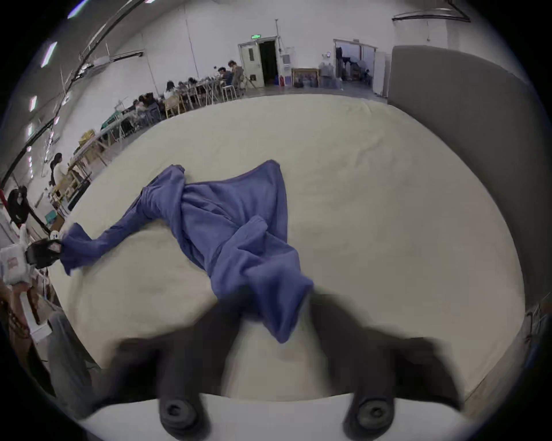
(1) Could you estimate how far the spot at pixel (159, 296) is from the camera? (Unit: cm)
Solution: ~17.6 centimeters
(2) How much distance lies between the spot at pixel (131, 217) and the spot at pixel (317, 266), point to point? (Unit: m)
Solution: ~0.360 meters
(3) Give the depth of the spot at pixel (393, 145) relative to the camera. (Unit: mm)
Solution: ~375 millimeters
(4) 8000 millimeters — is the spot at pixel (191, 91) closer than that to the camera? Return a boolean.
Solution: true
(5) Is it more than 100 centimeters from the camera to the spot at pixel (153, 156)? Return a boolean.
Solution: false
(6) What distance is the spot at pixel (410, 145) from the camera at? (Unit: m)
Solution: ~0.382 meters
